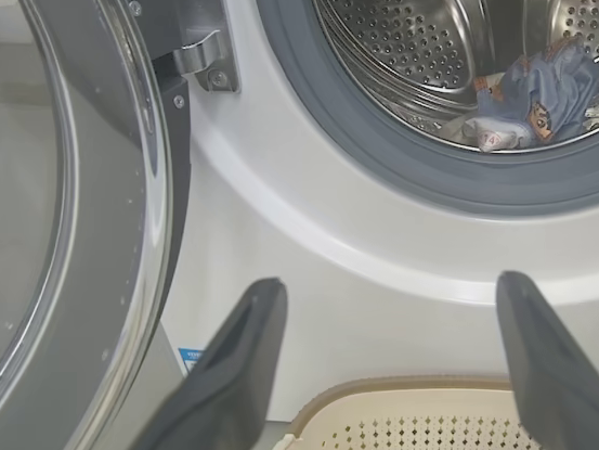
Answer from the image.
Please tell me the depth of the spot at (x=270, y=66) as seen from the camera.
(a) 0.233 m
(b) 0.370 m
(c) 0.093 m
(d) 0.147 m
b
Please tell me the depth of the spot at (x=291, y=260) as seen from the camera.
(a) 0.445 m
(b) 0.726 m
a
Please tell me the depth of the spot at (x=347, y=389) as seen from the camera.
(a) 0.199 m
(b) 0.484 m
(c) 0.310 m
b
Please tell me the depth of the spot at (x=238, y=3) as seen from the camera.
(a) 0.171 m
(b) 0.711 m
(c) 0.349 m
(d) 1.449 m
c
Please tell me the depth of the spot at (x=309, y=154) as seen from the camera.
(a) 0.208 m
(b) 0.404 m
(c) 0.788 m
(d) 1.534 m
b
Please tell me the depth of the spot at (x=281, y=15) as seen from the camera.
(a) 0.346 m
(b) 0.634 m
a
